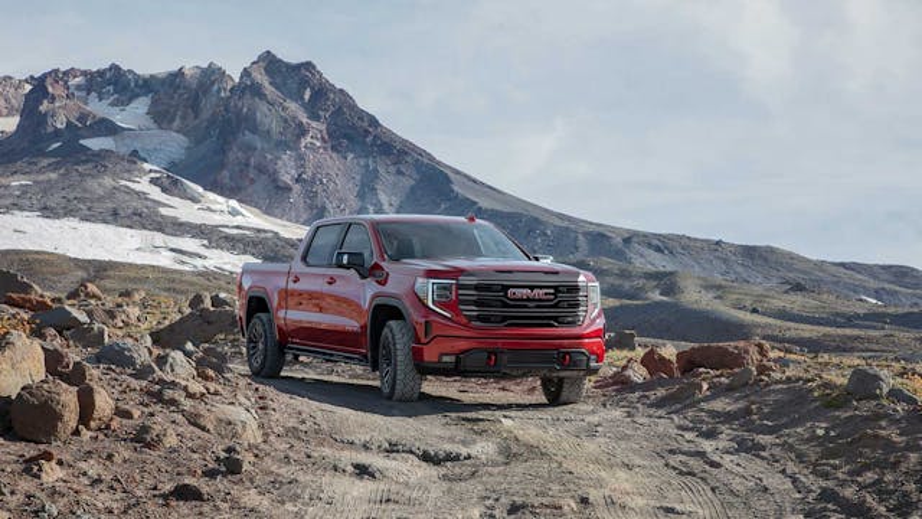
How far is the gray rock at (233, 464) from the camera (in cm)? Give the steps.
Opposite edges: (221, 464), (248, 464)
Actual span ≈ 19.1 cm
Span in pixels = 248 - 221 = 27 px
Focal length ≈ 1110 px
Depth = focal length * actual span / span in pixels = 1110 * 19.1 / 27 = 785.2 cm
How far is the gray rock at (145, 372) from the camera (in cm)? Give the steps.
Opposite edges: (131, 375), (162, 373)
Actual span ≈ 28.1 cm
Span in pixels = sqrt((162 - 131)^2 + (375 - 373)^2) = 31 px
Depth = focal length * actual span / span in pixels = 1110 * 28.1 / 31 = 1006.2 cm
